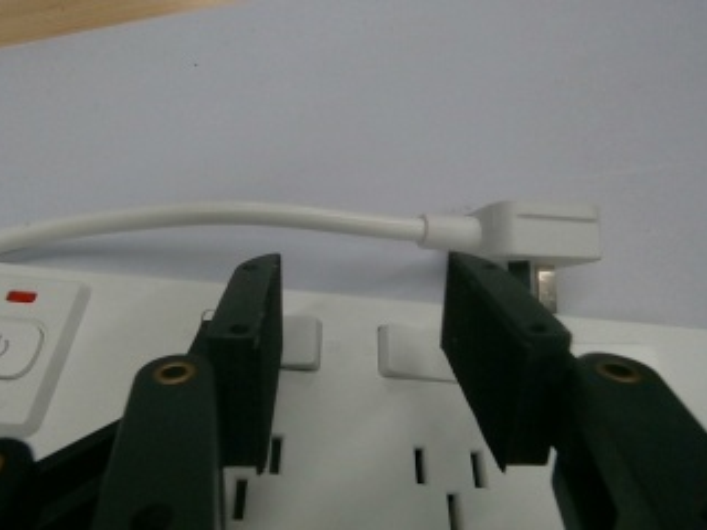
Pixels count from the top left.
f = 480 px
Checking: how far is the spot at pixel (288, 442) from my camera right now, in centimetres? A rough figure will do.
Around 10 centimeters.
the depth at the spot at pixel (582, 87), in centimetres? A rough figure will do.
Around 25 centimeters.
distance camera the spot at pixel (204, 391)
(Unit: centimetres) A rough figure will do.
Around 6 centimeters.
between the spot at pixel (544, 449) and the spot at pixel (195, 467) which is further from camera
The spot at pixel (544, 449).
